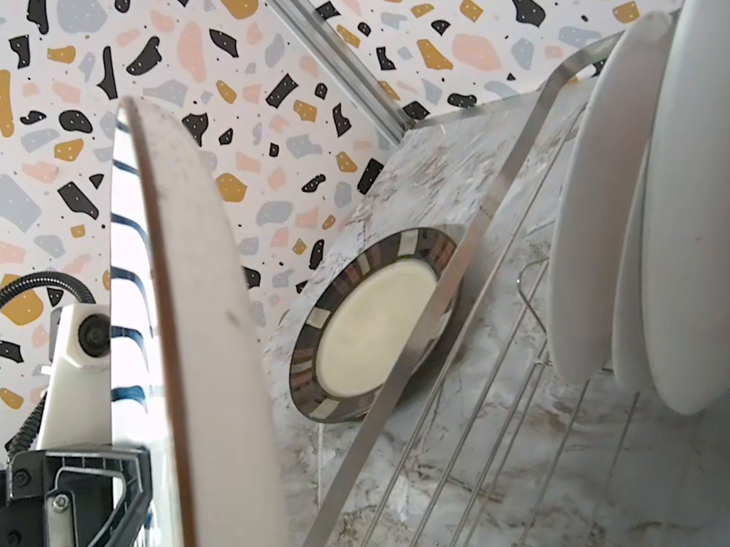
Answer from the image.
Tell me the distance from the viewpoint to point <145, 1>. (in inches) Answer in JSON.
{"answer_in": 27.1}
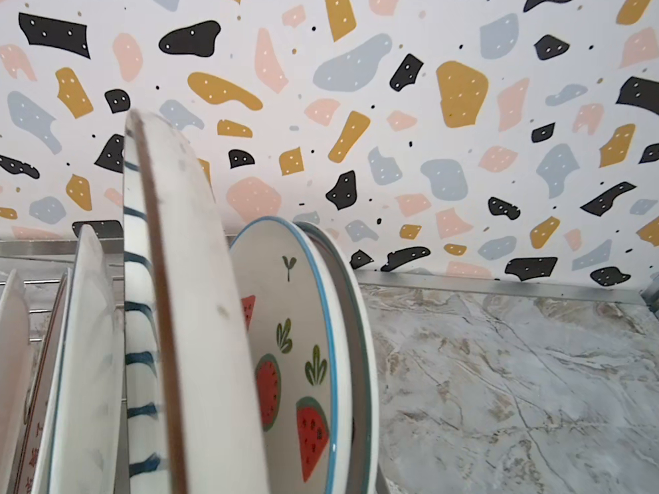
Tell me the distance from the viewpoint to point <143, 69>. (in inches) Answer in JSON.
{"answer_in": 14.5}
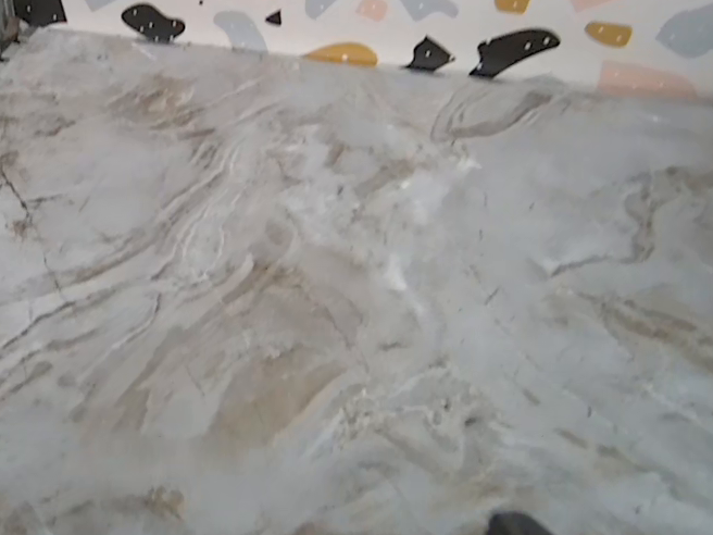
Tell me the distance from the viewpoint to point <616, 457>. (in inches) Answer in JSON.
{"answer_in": 12.1}
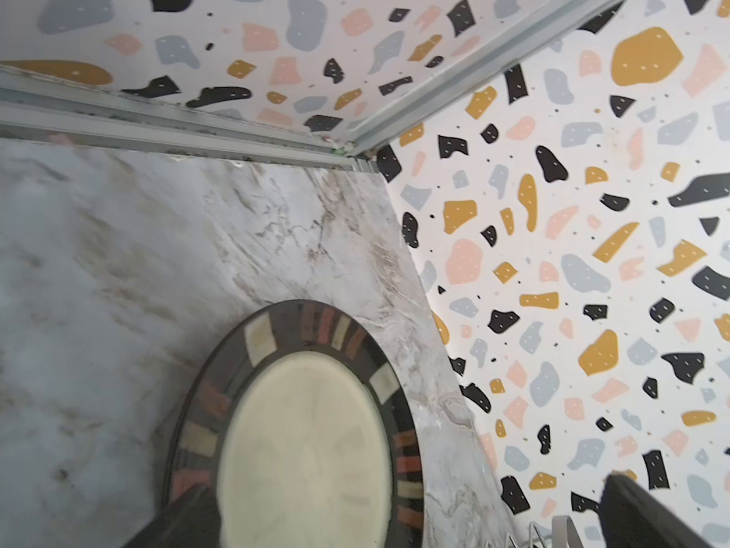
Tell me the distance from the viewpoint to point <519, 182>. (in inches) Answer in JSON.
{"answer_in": 19.2}
